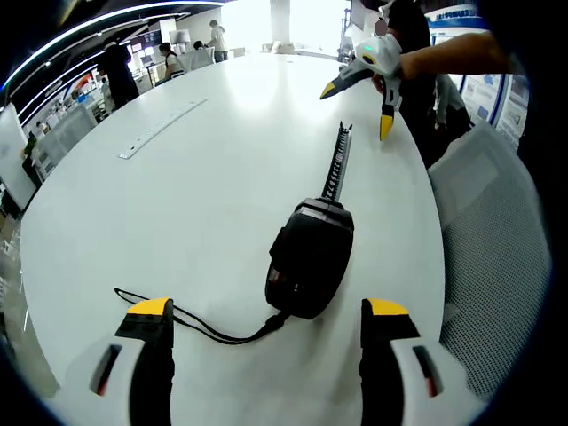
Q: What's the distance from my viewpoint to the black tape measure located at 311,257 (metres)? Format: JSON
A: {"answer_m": 0.099}
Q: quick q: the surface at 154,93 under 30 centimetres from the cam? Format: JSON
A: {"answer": false}
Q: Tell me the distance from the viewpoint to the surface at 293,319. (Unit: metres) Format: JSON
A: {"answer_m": 0.147}
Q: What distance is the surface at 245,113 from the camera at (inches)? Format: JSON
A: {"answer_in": 14.6}
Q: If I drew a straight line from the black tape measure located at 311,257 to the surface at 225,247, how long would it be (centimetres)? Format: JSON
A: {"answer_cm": 11.3}
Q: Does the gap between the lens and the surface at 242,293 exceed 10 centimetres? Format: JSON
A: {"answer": true}
